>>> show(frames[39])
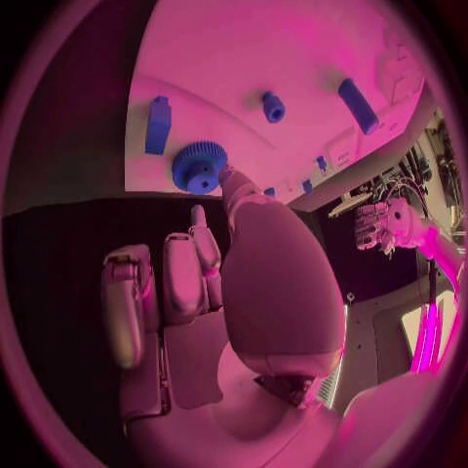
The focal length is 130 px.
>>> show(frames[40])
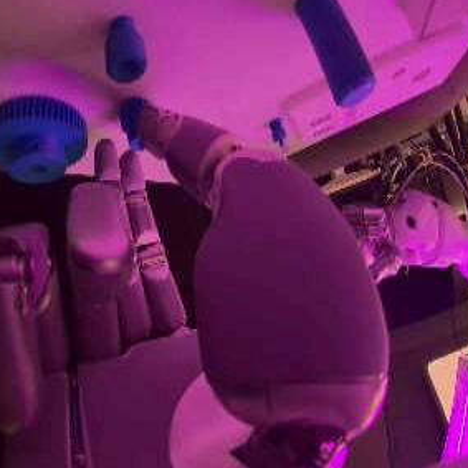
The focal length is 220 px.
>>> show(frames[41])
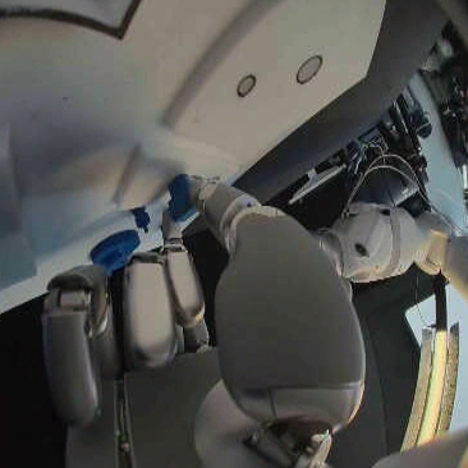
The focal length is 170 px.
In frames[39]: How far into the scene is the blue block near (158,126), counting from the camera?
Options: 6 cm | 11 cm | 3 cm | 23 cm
6 cm

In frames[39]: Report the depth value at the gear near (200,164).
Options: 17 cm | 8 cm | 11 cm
11 cm

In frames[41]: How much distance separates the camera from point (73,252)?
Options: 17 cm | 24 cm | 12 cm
12 cm

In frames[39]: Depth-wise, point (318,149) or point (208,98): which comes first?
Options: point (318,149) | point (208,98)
point (208,98)

